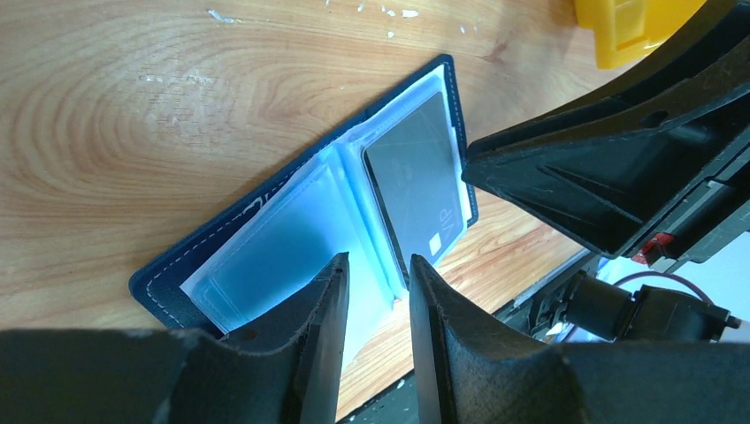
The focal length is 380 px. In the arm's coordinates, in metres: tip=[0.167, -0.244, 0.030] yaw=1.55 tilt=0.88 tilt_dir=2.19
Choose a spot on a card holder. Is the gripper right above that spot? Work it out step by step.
Card holder: at (313, 215)
Where the gripper would land: (345, 242)
Error right in the picture: about -0.014 m
Error up in the picture: about 0.017 m
Picture right, in the arm's axes = (cos(yaw), sin(yaw)) = (cos(1.55), sin(1.55)) = (0.021, 1.000)
Picture up, in the arm's axes = (-sin(yaw), cos(yaw)) = (-1.000, 0.021)
Move = error right * picture right + error up * picture up = -0.014 * (0.021, 1.000) + 0.017 * (-1.000, 0.021) = (-0.017, -0.014) m
New position = tip + move = (0.167, -0.244) + (-0.017, -0.014) = (0.150, -0.258) m
Length of the move = sqrt((-0.017)^2 + (-0.014)^2) = 0.022 m
Lined up (within 0.02 m)? 0.022 >= 0.02, so no
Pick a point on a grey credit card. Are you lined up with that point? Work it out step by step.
Grey credit card: at (409, 161)
Where the gripper would land: (345, 242)
Error right in the picture: about 0.035 m
Error up in the picture: about 0.030 m
Picture right, in the arm's axes = (cos(yaw), sin(yaw)) = (cos(1.55), sin(1.55)) = (0.021, 1.000)
Picture up, in the arm's axes = (-sin(yaw), cos(yaw)) = (-1.000, 0.021)
Move = error right * picture right + error up * picture up = 0.035 * (0.021, 1.000) + 0.030 * (-1.000, 0.021) = (-0.029, 0.036) m
New position = tip + move = (0.167, -0.244) + (-0.029, 0.036) = (0.138, -0.208) m
Length of the move = sqrt((-0.029)^2 + 0.036^2) = 0.046 m
Lined up (within 0.02 m)? 0.046 >= 0.02, so no
